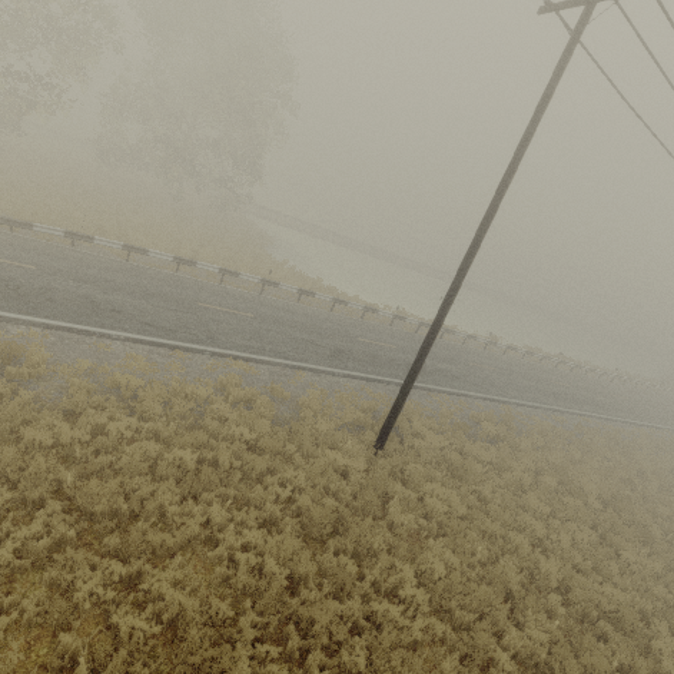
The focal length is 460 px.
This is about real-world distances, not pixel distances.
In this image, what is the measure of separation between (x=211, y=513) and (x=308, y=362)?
848cm

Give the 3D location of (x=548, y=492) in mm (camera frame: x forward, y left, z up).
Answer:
(14123, -6731, -4933)

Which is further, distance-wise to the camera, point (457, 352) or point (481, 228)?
point (457, 352)

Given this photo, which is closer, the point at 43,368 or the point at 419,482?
the point at 43,368

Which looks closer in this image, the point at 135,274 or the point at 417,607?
the point at 417,607

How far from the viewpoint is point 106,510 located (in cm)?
800

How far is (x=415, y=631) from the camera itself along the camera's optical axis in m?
7.62

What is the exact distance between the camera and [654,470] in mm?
19879

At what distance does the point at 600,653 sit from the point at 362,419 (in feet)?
26.0

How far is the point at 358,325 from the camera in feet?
78.4

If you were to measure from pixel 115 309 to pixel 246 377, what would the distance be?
4.68 meters

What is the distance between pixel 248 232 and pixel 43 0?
17.9m

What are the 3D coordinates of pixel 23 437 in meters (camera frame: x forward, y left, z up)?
(9.14, 5.90, -1.89)

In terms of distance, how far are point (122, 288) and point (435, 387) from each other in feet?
42.1

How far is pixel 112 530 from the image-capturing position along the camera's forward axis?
7.86m

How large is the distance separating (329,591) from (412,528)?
3.25 meters

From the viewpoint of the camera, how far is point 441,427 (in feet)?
51.4

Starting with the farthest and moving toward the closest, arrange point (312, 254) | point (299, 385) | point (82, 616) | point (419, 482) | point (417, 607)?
1. point (312, 254)
2. point (299, 385)
3. point (419, 482)
4. point (417, 607)
5. point (82, 616)

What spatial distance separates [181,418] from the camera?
37.5 feet

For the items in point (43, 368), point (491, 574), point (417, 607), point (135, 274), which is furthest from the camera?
point (135, 274)

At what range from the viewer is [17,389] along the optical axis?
10.2m
